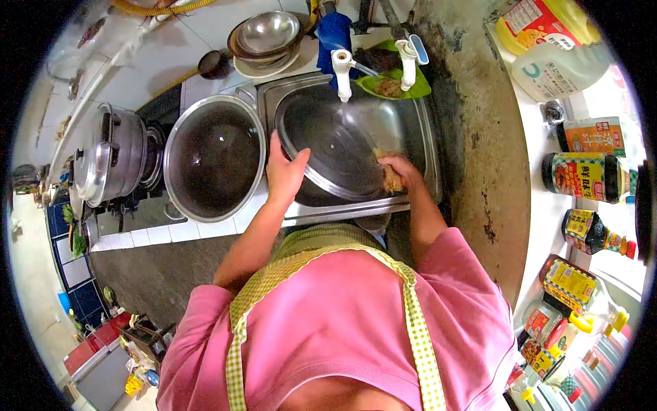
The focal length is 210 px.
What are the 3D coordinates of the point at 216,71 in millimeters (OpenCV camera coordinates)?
(-346, -431, 460)

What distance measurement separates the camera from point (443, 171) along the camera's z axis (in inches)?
20.30

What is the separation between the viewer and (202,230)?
603 millimetres

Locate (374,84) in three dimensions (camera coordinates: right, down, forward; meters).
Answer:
(0.124, -0.360, 0.501)

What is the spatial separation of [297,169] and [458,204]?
16.50 inches

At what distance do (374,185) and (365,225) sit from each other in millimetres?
559

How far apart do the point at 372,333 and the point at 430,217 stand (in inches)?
12.42

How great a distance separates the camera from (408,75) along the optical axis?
0.898ft

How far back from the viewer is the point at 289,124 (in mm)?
465

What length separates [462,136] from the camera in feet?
1.309

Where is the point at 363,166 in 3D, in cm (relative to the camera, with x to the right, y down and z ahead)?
(8.1, -11.4, 49.7)

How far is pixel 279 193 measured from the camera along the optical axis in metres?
0.340

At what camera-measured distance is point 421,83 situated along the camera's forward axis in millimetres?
477

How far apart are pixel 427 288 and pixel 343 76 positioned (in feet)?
1.118

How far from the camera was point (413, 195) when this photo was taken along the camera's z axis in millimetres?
463

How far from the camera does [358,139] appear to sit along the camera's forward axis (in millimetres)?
531
